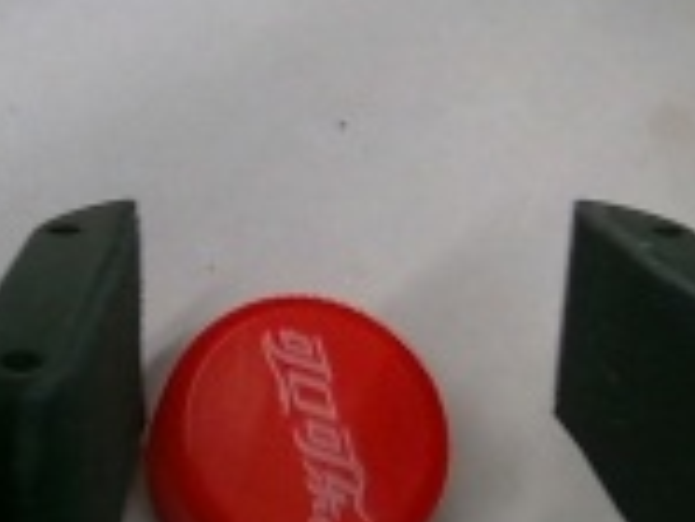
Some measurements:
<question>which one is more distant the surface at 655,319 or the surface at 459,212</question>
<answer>the surface at 459,212</answer>
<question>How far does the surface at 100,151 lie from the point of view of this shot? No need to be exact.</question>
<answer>around 118 mm</answer>
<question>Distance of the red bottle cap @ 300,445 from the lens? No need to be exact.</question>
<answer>around 91 mm</answer>
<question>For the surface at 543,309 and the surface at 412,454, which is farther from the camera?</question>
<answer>the surface at 543,309</answer>
